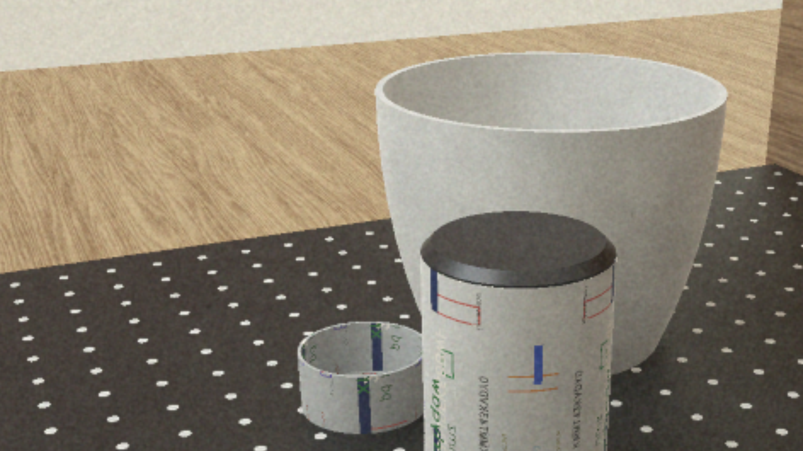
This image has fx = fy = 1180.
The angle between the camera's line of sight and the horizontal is 19 degrees.
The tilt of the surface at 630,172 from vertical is 3 degrees.
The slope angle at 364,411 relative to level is 89 degrees.
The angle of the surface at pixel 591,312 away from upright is 0 degrees.
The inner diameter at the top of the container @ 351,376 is 6 cm.
